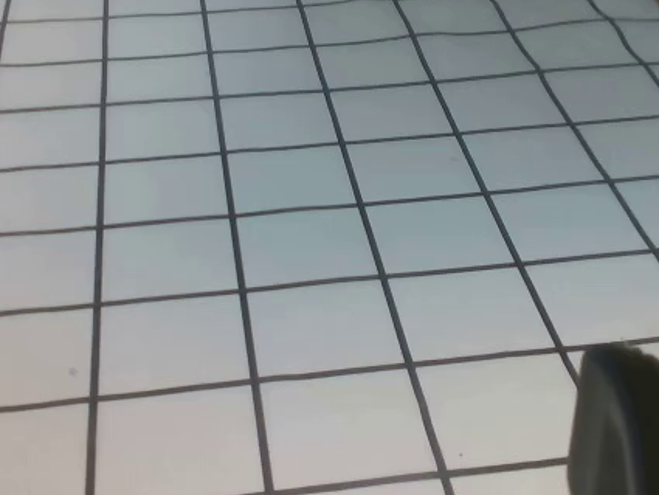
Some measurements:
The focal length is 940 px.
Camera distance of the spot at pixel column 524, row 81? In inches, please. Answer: 16.4 in.
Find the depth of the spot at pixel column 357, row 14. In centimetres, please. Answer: 46.0 cm.
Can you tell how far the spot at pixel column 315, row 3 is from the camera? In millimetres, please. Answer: 468 mm.
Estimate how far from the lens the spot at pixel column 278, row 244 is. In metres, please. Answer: 0.334 m.
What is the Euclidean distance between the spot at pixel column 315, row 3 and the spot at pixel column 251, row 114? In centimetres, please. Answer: 10.1 cm.
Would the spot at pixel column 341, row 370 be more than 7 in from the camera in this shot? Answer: Yep.
